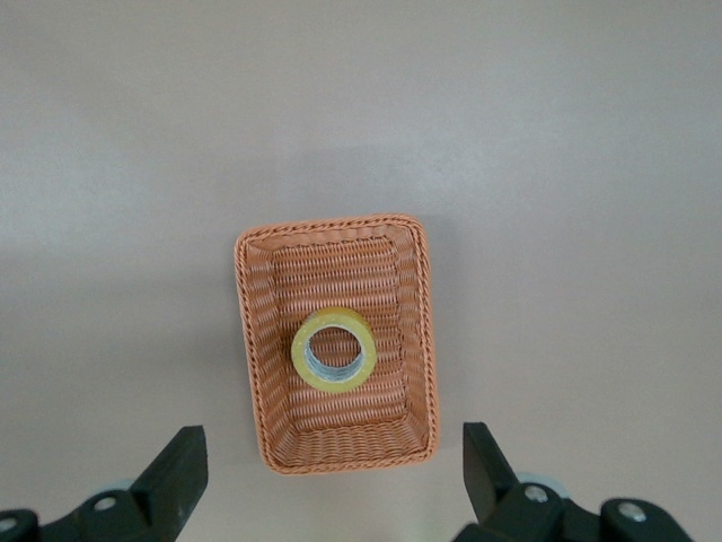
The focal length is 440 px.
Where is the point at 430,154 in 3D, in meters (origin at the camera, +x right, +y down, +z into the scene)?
(0.091, -0.161, 0.592)

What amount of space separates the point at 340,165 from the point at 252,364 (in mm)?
291

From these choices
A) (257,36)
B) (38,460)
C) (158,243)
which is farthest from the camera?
(38,460)

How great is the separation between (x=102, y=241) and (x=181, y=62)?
0.880 ft

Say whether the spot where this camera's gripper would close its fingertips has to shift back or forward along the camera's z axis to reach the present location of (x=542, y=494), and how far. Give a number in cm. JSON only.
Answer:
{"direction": "back", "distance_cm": 6.1}

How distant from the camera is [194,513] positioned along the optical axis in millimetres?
667

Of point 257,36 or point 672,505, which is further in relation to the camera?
point 672,505

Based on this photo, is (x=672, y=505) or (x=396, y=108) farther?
(x=672, y=505)

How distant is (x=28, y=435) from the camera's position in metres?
0.648

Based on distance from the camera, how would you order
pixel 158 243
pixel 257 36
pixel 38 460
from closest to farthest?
pixel 257 36 → pixel 158 243 → pixel 38 460

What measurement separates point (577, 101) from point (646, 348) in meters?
0.366

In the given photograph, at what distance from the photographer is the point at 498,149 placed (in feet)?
1.937

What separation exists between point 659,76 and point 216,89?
0.592m

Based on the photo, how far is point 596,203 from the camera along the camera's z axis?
0.600 meters

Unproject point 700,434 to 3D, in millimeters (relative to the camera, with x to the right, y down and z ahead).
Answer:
(503, 241, 647)

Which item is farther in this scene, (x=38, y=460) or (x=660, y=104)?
(x=38, y=460)

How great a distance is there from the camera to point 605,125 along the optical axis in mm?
585

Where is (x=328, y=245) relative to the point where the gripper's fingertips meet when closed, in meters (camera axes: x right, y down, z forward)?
(-0.037, -0.097, 0.438)

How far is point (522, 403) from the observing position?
2.105ft

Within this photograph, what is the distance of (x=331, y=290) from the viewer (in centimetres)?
61.3

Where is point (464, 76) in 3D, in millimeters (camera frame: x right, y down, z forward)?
(134, -261, 577)

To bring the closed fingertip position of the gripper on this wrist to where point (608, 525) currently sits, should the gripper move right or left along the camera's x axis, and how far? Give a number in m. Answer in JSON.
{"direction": "right", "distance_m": 0.064}

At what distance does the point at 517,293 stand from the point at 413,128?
0.271 metres

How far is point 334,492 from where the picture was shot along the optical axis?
2.176 ft

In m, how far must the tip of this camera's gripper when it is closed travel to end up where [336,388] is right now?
0.439

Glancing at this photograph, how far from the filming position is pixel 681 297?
2.027 feet

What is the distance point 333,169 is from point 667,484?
27.08 inches
